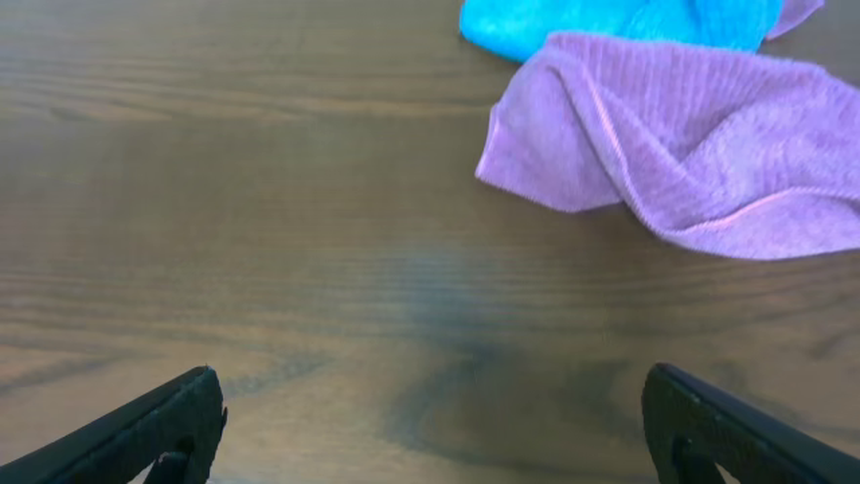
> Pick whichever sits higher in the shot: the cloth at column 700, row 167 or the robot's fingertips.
the cloth at column 700, row 167
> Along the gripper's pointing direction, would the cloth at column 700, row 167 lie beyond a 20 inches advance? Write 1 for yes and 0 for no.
0
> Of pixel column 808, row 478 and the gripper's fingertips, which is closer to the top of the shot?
the gripper's fingertips
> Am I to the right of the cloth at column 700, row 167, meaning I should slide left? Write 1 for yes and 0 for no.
0
